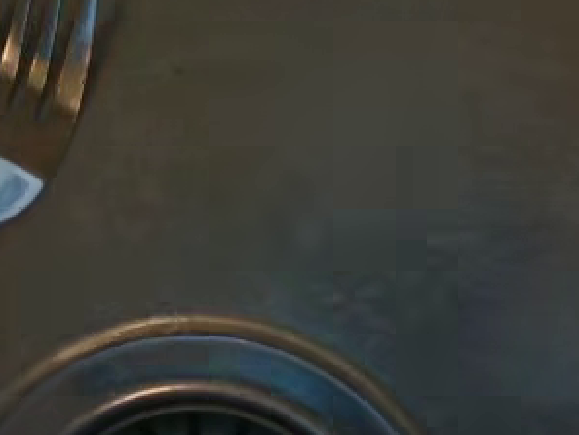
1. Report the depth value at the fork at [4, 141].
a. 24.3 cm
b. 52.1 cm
a
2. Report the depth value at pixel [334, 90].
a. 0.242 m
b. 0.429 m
a
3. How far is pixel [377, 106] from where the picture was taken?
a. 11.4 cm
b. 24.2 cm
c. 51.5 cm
b
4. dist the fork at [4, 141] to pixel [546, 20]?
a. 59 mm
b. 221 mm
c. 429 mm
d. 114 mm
d
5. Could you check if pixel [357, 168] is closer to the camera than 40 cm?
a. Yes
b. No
a
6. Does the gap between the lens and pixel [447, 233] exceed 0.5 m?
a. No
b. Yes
a
